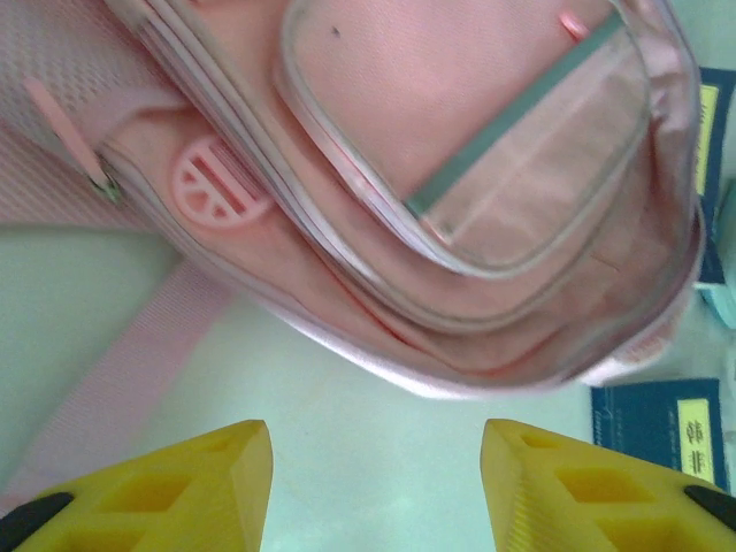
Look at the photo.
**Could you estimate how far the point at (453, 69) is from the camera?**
~196 millimeters

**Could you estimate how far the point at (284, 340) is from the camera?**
~205 millimeters

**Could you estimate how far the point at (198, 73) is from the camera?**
~146 millimeters

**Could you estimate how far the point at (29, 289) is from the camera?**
~159 millimeters

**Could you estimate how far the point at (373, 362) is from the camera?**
~162 millimeters

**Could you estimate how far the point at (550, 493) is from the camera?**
~63 millimeters

